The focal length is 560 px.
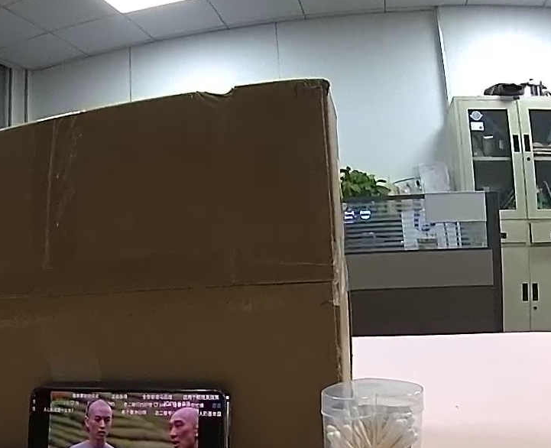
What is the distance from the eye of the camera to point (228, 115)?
1.398 feet

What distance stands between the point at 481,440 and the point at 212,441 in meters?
0.233

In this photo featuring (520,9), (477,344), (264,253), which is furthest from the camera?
(520,9)

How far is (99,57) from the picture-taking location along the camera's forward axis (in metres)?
4.427

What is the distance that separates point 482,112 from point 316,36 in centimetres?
133.6

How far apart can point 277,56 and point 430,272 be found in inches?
95.76

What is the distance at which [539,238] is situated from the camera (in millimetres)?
3333

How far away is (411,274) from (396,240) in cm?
29.6

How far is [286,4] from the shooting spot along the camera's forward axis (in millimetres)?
3950

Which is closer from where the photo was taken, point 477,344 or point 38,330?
point 38,330

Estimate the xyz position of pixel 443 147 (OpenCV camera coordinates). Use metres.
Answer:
(1.143, -0.550, 3.786)

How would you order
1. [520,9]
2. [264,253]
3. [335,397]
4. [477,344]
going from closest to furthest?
[335,397], [264,253], [477,344], [520,9]

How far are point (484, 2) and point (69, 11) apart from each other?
2.943 meters

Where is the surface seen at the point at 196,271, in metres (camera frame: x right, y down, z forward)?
(-0.058, 0.035, 0.421)

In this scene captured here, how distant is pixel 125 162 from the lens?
0.439 metres

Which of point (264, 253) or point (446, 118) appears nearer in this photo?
point (264, 253)

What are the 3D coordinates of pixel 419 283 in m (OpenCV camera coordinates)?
(0.581, 0.228, 2.241)

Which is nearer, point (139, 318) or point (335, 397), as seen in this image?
point (335, 397)

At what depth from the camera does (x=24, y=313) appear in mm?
448

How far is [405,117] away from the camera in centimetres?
385.9

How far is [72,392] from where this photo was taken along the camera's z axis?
1.386 feet

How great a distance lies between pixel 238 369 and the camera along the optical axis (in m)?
0.410

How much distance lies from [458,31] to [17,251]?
12.945ft
